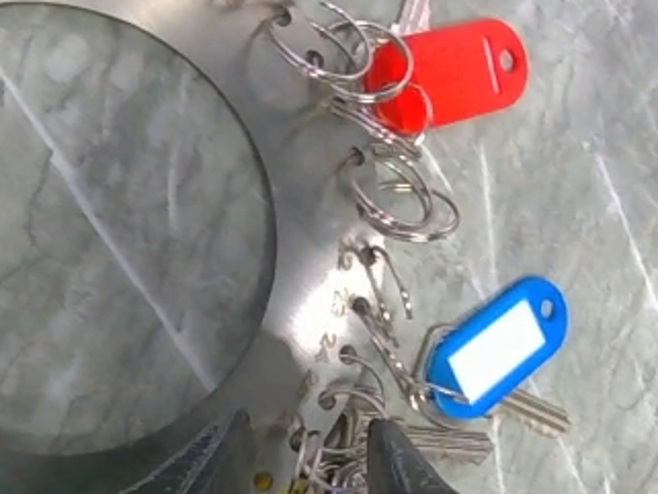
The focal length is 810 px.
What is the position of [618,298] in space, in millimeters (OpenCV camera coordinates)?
(83, 15, 228)

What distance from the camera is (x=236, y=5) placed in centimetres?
17.8

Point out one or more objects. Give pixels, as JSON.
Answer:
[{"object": "keyring", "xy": [290, 283]}]

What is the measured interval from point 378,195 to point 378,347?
1.41 inches

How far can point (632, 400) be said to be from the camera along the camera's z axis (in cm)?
23.0

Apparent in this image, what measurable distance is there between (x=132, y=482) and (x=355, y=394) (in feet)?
0.179

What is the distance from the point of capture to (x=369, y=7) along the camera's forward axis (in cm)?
19.4

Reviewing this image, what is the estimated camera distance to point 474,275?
205 mm

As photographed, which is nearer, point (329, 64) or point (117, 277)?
point (117, 277)

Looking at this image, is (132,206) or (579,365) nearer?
(132,206)

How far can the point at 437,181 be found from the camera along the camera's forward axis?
0.201 m

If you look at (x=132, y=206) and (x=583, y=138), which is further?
(x=583, y=138)

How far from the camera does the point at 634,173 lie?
232 mm

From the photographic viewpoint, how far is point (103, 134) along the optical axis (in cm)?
16.5

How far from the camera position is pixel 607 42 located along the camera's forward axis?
228mm

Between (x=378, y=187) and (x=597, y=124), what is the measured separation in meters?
0.074

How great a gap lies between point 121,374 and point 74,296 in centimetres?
1.8

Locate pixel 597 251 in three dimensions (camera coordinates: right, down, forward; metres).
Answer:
(0.075, 0.001, 0.225)
